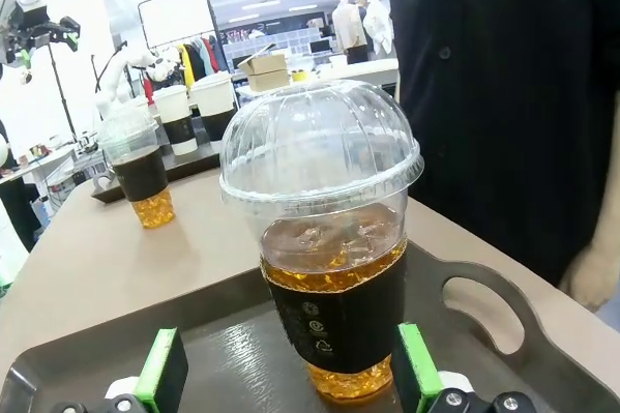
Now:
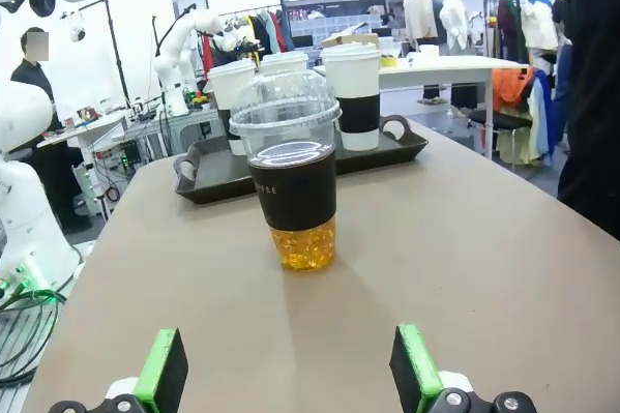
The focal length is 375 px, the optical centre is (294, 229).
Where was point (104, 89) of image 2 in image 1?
[52, 126]
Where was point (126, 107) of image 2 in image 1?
[73, 141]
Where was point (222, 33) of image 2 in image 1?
[154, 65]
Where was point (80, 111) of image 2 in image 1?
[32, 148]
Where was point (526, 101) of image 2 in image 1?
hidden
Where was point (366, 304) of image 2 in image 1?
[178, 238]
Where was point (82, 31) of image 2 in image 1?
[29, 74]
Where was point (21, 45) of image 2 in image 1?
out of view
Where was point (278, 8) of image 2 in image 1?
[211, 34]
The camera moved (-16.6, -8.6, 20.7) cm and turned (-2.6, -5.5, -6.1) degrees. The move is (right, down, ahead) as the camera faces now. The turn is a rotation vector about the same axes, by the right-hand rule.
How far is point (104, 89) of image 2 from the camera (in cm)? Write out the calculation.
In image 1: (52, 126)
Lens distortion: too large to triangulate
Depth by eye ≈ 214.5 cm
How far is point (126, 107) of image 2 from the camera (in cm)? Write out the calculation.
In image 1: (73, 141)
Lens distortion: too large to triangulate
Depth by eye ≈ 227.5 cm
